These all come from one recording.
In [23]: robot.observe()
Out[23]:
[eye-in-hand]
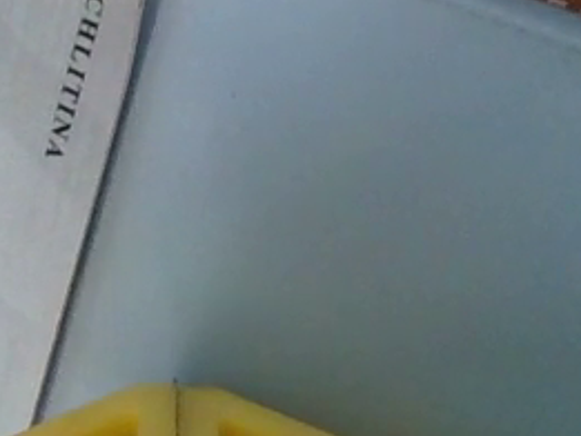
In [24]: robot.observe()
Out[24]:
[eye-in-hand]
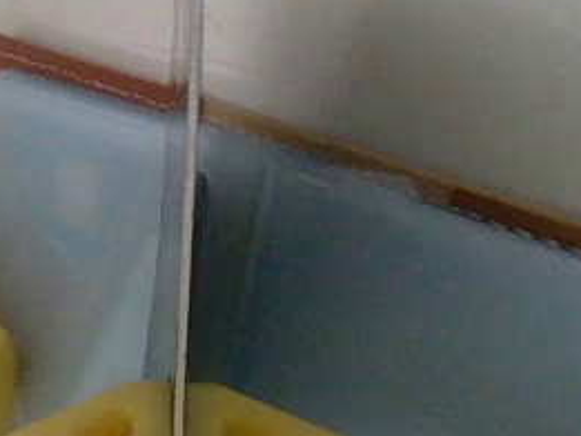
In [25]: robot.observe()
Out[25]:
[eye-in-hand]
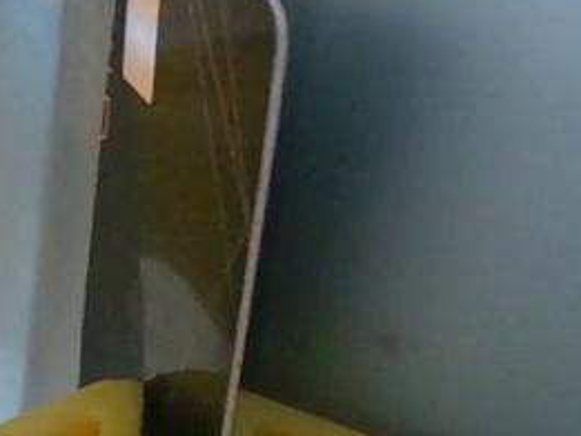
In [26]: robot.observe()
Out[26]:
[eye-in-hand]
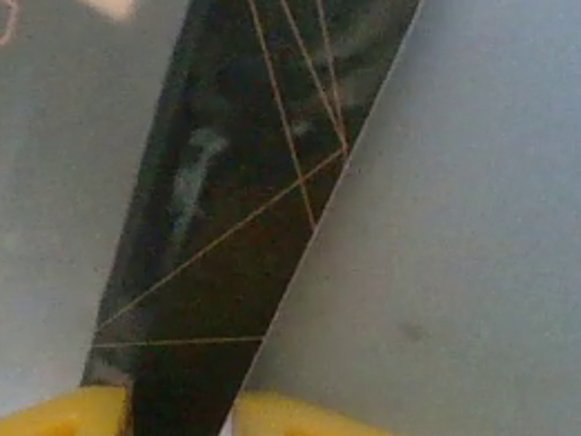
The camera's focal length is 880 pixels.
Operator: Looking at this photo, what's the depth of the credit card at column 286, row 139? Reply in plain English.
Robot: From where the picture was taken, the credit card at column 286, row 139 is about 0.082 m away.
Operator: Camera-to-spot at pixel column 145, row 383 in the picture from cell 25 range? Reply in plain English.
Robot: The depth of the spot at pixel column 145, row 383 in the picture from cell 25 is 0.092 m.
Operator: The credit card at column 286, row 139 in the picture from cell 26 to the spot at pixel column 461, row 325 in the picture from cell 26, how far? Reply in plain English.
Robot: Measured in 3D, the distance from the credit card at column 286, row 139 in the picture from cell 26 to the spot at pixel column 461, row 325 in the picture from cell 26 is 0.025 m.
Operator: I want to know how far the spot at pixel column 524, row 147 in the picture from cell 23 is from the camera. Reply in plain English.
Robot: The z-distance from the camera to the spot at pixel column 524, row 147 in the picture from cell 23 is 0.082 m.
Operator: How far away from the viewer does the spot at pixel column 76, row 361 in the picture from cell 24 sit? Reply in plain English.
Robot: Along the camera's viewing axis, the spot at pixel column 76, row 361 in the picture from cell 24 is 0.149 m out.
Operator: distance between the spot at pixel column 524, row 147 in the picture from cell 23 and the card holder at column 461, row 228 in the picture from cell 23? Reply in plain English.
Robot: distance from the spot at pixel column 524, row 147 in the picture from cell 23 to the card holder at column 461, row 228 in the picture from cell 23 is roughly 0.009 m
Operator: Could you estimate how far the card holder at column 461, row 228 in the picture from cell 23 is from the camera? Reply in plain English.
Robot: Relative to the camera, the card holder at column 461, row 228 in the picture from cell 23 sits at a depth of 0.085 m.
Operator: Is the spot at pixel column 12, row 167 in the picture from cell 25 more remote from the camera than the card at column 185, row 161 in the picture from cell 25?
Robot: Yes
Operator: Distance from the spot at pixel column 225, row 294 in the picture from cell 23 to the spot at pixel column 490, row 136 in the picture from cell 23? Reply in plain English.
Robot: The distance of the spot at pixel column 490, row 136 in the picture from cell 23 from the spot at pixel column 225, row 294 in the picture from cell 23 is about 0.031 m.
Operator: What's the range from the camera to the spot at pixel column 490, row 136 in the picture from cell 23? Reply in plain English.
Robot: The distance from the camera to the spot at pixel column 490, row 136 in the picture from cell 23 comes out to 0.082 m.
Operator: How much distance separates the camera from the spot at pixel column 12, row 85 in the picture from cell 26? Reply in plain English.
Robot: The camera sees the spot at pixel column 12, row 85 in the picture from cell 26 at a depth of 0.088 m.
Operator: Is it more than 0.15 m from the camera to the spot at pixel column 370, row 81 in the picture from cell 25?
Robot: No
